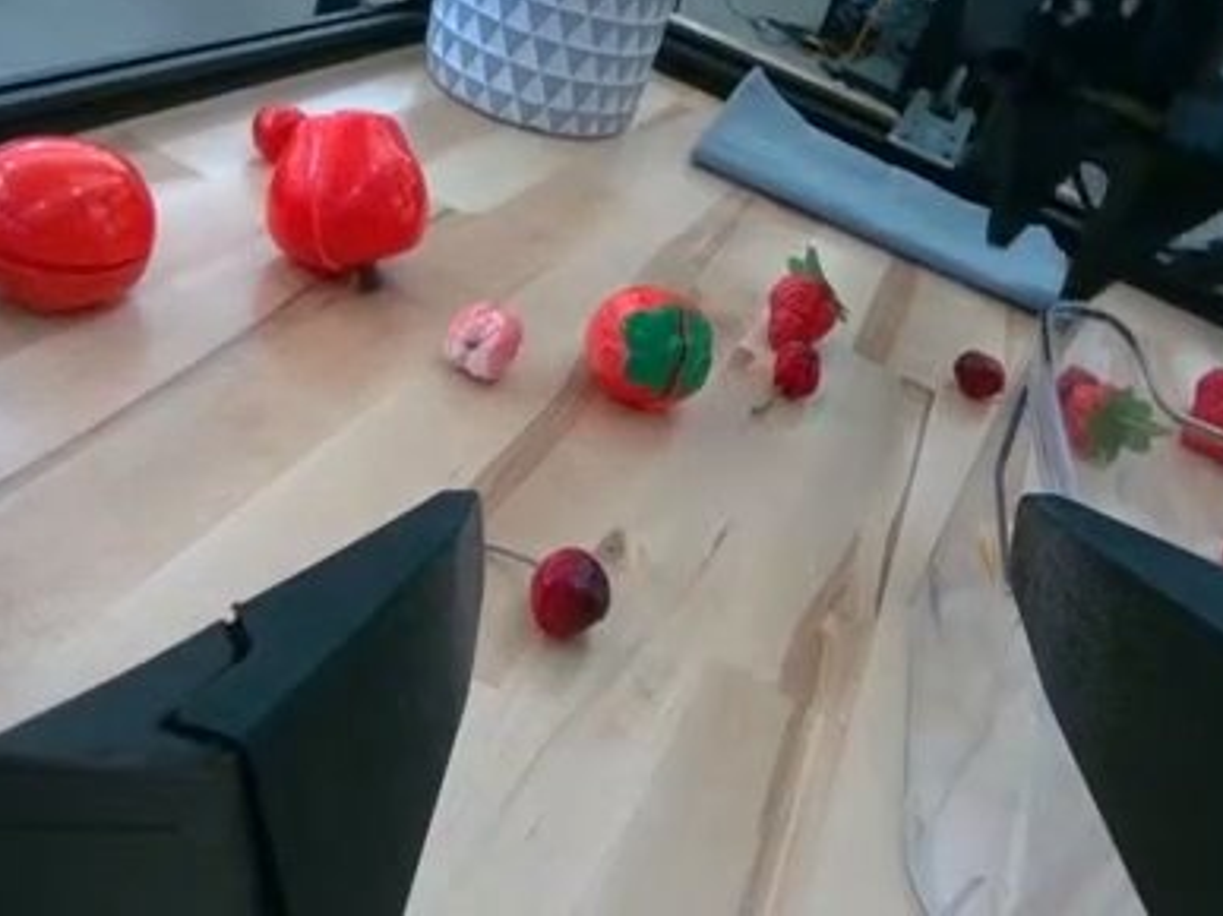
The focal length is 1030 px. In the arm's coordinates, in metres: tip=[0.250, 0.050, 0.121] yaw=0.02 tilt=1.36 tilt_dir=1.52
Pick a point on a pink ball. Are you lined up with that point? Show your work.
Pink ball: at (485, 333)
Where the gripper would land if it went straight down: below the image
Gap right in the image ≈ -0.035 m
Gap up in the image ≈ 0.222 m
Image right, in the arm's axes = (cos(yaw), sin(yaw)) = (cos(0.02), sin(0.02)) = (1.000, 0.020)
Image up, in the arm's axes = (-sin(yaw), cos(yaw)) = (-0.020, 1.000)
Move = gap right · image right + gap up · image up = -0.035 · (1.000, 0.020) + 0.222 · (-0.020, 1.000) = (-0.039, 0.221) m
Goal = tip + move = (0.250, 0.050) + (-0.039, 0.221) = (0.211, 0.271) m
Length of the move = √((-0.039)² + 0.221²) = 0.224 m
Lined up (within 0.02 m)? 0.224 ≥ 0.02, so no
